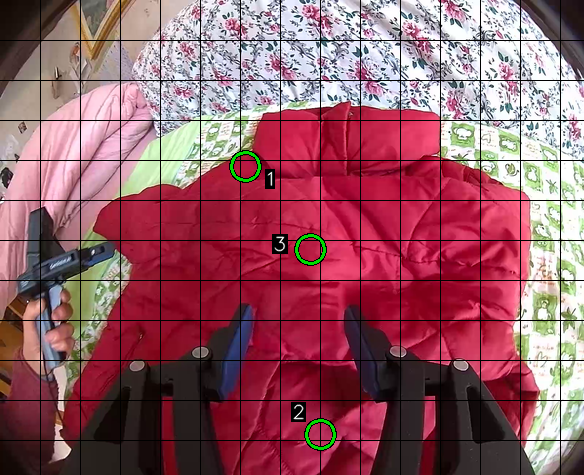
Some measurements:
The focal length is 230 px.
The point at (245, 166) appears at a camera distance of 12 inches.
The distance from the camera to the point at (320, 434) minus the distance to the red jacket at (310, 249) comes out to -2 inches.
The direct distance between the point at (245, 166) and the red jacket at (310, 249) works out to 8 inches.
